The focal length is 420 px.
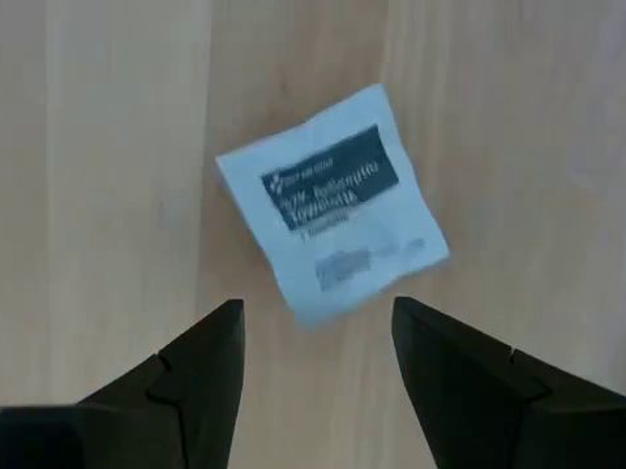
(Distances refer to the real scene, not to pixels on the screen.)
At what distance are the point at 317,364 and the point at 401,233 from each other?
48 millimetres

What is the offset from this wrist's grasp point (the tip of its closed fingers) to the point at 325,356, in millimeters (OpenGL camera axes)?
(3, -17, -21)

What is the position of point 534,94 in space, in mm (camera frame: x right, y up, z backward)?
(58, 37, -117)

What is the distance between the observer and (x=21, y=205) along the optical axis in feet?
0.385

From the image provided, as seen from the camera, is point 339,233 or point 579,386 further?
point 339,233

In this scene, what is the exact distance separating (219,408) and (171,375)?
16 millimetres

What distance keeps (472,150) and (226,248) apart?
74 millimetres

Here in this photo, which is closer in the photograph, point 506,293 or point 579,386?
point 579,386

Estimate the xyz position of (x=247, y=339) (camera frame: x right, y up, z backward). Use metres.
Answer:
(-0.020, -0.032, -0.129)

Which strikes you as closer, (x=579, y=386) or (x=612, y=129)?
(x=579, y=386)

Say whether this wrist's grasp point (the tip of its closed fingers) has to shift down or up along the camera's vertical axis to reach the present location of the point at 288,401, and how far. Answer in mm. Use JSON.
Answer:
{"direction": "down", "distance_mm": 33}

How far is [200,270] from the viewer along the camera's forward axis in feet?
0.405

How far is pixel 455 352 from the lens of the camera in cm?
7.7

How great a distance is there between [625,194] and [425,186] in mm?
55

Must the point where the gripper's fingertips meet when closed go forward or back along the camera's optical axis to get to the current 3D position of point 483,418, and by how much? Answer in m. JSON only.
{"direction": "back", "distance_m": 0.041}

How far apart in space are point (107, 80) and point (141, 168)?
0.025 metres

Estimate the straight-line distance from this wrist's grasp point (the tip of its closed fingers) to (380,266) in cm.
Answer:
2.5

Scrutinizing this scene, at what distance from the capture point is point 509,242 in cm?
12.5

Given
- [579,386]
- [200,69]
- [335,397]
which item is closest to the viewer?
[579,386]

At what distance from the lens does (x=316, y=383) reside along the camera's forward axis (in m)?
0.133

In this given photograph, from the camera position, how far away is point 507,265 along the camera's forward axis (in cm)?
12.7

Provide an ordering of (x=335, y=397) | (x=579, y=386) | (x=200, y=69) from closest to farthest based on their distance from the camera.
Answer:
(x=579, y=386) → (x=200, y=69) → (x=335, y=397)

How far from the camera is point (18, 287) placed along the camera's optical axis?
123mm

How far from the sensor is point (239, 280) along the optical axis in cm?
12.5

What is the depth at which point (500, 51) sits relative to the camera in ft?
0.375

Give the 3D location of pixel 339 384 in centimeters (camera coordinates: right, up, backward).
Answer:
(0.8, -4.7, -13.3)

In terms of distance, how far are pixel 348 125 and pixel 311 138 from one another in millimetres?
10
